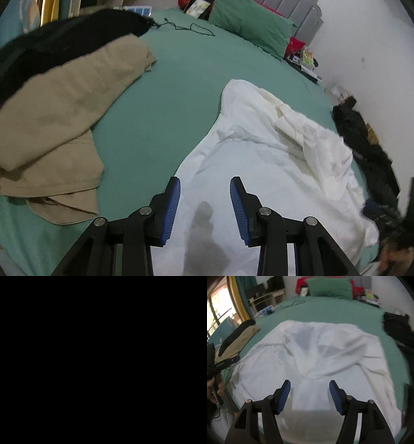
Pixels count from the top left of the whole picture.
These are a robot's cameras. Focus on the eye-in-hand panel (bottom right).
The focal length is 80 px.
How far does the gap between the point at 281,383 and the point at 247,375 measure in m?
0.15

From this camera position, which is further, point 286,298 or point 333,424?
point 286,298

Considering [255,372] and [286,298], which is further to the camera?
[286,298]

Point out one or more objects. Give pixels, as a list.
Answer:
- white garment [317, 356]

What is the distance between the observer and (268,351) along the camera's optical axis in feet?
0.86

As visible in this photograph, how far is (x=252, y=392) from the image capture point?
171 millimetres

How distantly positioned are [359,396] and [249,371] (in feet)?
1.07

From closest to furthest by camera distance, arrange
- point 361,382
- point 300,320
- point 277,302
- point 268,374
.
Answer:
point 361,382, point 268,374, point 300,320, point 277,302

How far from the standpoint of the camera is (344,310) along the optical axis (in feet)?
1.48

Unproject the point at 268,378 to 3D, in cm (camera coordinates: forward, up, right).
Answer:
(19.3, -4.5, -11.1)

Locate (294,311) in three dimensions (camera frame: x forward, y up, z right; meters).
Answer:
(0.509, 0.381, -0.117)

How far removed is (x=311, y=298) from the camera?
79.5cm

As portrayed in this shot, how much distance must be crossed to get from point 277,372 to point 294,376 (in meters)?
0.05

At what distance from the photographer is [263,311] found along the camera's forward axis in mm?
570

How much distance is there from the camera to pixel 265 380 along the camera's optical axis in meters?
0.19

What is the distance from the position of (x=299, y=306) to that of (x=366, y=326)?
23.22 inches

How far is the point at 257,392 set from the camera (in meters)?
0.17

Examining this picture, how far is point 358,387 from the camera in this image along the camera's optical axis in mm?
149
